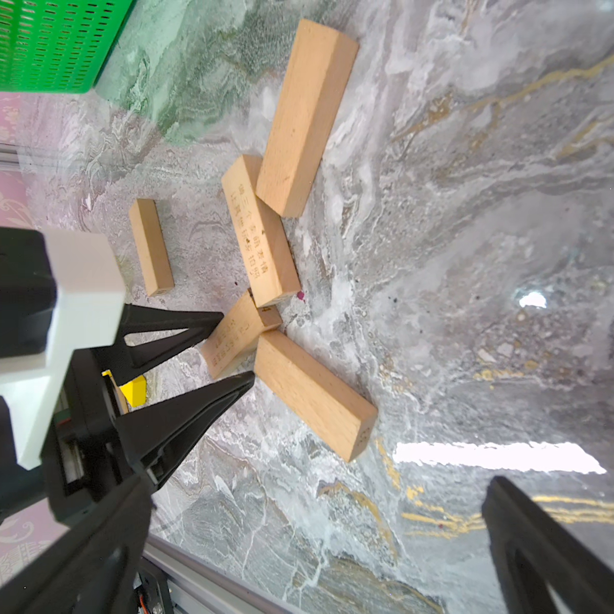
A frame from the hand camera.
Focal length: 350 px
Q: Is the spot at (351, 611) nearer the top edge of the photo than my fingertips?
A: no
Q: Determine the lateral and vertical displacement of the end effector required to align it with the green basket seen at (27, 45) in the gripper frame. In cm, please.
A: 22.5 cm left, 13.4 cm up
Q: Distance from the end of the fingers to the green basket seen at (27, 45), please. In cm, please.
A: roughly 36.7 cm
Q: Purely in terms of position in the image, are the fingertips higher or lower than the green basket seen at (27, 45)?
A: lower
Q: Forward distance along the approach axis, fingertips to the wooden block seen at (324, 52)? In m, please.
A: roughly 0.105 m
